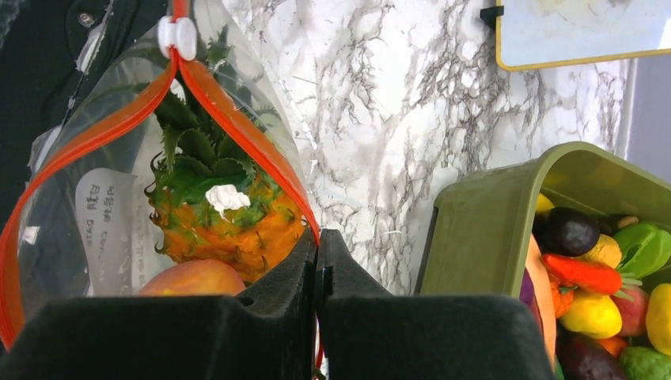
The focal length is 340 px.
Operator: Range to pixel (x=368, y=158)? Answer in a sentence.
Robot: The range from the camera to pixel (x=368, y=158) is 42.7 cm.
Operator: What's nearer the camera in this picture, pixel (x=510, y=327) or pixel (x=638, y=132)? Answer in a sentence.
Robot: Weighing pixel (x=510, y=327) against pixel (x=638, y=132) for camera distance, the nearer is pixel (x=510, y=327).
Operator: Which is closer to where the photo was taken from, pixel (x=471, y=199) or pixel (x=513, y=57)? Answer in a sentence.
Robot: Depth-wise, of pixel (x=471, y=199) and pixel (x=513, y=57), the nearer is pixel (x=471, y=199).
Operator: Find the distance between pixel (x=585, y=321) and pixel (x=638, y=132). Answer in a sentence.
Robot: Measured in 3D, the distance from pixel (x=585, y=321) to pixel (x=638, y=132) is 40.4 cm.
